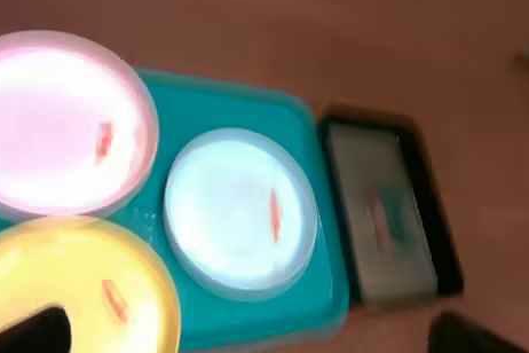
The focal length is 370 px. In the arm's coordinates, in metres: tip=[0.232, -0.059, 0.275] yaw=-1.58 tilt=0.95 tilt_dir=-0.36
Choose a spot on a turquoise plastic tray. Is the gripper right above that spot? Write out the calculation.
Turquoise plastic tray: pixel (204, 106)
Spot straight below the gripper: (108, 345)
Gap right in the image ≈ 0.071 m
Gap up in the image ≈ 0.278 m
Image right, in the arm's axes = (cos(yaw), sin(yaw)) = (cos(-1.58), sin(-1.58)) = (-0.009, -1.000)
Image up, in the arm's axes = (-sin(yaw), cos(yaw)) = (1.000, -0.009)
Move = gap right * image right + gap up * image up = 0.071 * (-0.009, -1.000) + 0.278 * (1.000, -0.009) = (0.277, -0.074) m
New position = tip + move = (0.232, -0.059) + (0.277, -0.074) = (0.509, -0.133) m
Distance to move = sqrt(0.277^2 + (-0.074)^2) = 0.287 m
Lined up (within 0.02 m)? 0.287 >= 0.02, so no
